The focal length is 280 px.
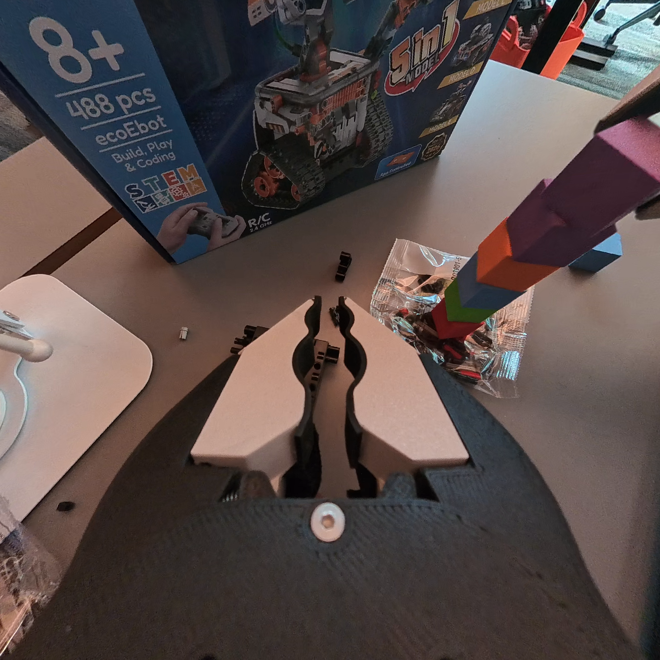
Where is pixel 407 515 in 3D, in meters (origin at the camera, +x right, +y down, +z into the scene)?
(0.014, 0.033, 0.050)

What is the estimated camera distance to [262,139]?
0.638 ft

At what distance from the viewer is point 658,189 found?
0.086 metres

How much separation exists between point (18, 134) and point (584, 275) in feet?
7.786

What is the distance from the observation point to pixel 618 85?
1591mm

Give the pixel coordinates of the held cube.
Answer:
(625, 167)

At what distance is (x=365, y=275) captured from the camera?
0.256 m

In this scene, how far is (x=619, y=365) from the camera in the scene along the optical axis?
22.4 cm

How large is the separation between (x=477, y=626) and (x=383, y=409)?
4.2cm

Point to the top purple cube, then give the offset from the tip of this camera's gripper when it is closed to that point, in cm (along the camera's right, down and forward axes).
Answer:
(597, 171), offset (9.0, -3.8, -5.8)

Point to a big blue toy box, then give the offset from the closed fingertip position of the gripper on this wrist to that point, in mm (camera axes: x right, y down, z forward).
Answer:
(250,107), offset (-50, -124, 21)

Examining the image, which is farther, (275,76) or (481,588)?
(275,76)

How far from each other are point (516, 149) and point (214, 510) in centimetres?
44.0

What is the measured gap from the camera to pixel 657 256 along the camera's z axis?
0.870 feet

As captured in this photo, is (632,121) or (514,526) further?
(632,121)

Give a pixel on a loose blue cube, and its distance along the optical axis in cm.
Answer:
(596,257), 24.3 cm

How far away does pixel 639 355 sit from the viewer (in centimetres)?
22.6

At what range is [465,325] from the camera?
201 mm

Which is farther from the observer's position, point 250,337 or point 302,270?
point 302,270

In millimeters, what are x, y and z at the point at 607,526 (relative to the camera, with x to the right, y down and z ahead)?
(181, 128, 181)

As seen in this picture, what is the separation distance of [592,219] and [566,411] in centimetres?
17.0
